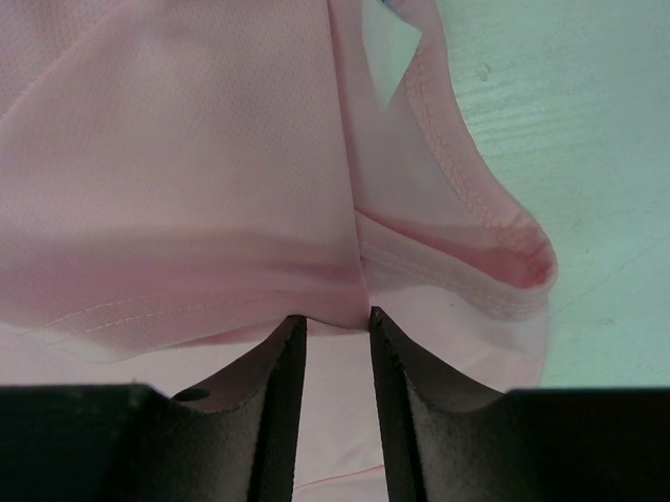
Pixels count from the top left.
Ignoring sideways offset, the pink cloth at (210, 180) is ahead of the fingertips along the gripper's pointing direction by 2.1 cm.
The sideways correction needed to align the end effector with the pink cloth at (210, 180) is 4.1 cm to the left.
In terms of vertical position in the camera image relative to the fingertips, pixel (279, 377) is further down.
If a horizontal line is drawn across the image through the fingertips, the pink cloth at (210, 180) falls above it.
